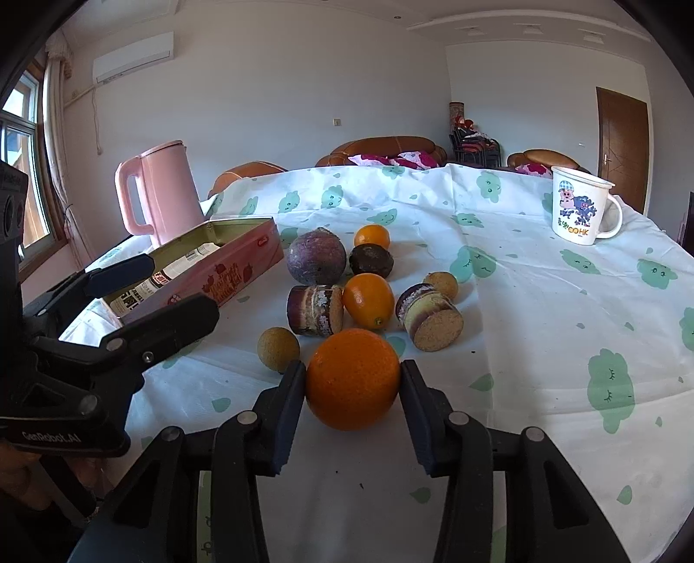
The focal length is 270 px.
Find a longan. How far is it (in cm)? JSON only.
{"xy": [278, 349], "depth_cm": 14.7}
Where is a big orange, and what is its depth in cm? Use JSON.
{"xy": [352, 379], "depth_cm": 10.0}
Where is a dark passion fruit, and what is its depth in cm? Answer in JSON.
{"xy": [371, 260], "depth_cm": 22.5}
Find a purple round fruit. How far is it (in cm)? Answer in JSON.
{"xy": [317, 258], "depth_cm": 20.7}
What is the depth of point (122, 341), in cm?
6.4
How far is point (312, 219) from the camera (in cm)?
40.7
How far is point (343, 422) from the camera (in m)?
0.100
